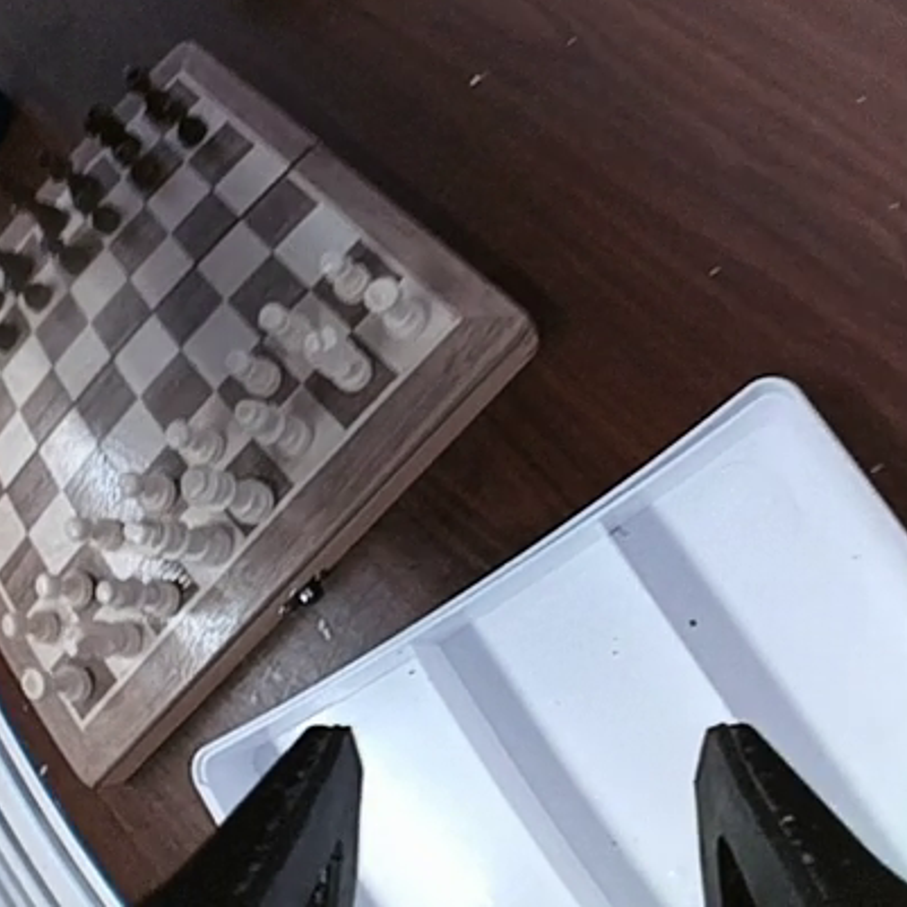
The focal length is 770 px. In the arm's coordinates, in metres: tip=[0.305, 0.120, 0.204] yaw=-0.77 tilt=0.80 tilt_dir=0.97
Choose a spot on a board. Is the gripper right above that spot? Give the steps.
Board: pixel (114, 363)
Spot straight below the gripper: (613, 687)
Error right in the image ≈ -0.226 m
Error up in the image ≈ 0.138 m
Image right, in the arm's axes = (cos(yaw), sin(yaw)) = (cos(-0.77), sin(-0.77)) = (0.718, -0.696)
Image up, in the arm's axes = (-sin(yaw), cos(yaw)) = (0.696, 0.718)
Move = error right * image right + error up * image up = -0.226 * (0.718, -0.696) + 0.138 * (0.696, 0.718) = (-0.066, 0.256) m
Target = tip + move = (0.305, 0.120) + (-0.066, 0.256) = (0.239, 0.376) m
Length of the move = sqrt((-0.066)^2 + 0.256^2) = 0.264 m
Lined up (within 0.02 m)? 0.264 >= 0.02, so no
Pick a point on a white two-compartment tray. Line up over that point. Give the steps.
White two-compartment tray: pixel (743, 584)
Spot straight below the gripper: (613, 687)
Error right in the image ≈ 0.050 m
Error up in the image ≈ 0.036 m
Image right, in the arm's axes = (cos(yaw), sin(yaw)) = (cos(-0.77), sin(-0.77)) = (0.718, -0.696)
Image up, in the arm's axes = (-sin(yaw), cos(yaw)) = (0.696, 0.718)
Move = error right * image right + error up * image up = 0.050 * (0.718, -0.696) + 0.036 * (0.696, 0.718) = (0.061, -0.009) m
Target = tip + move = (0.305, 0.120) + (0.061, -0.009) = (0.366, 0.111) m
Length of the move = sqrt(0.061^2 + (-0.009)^2) = 0.062 m
Lined up before moving (within 0.02 m)? 0.062 >= 0.02, so no
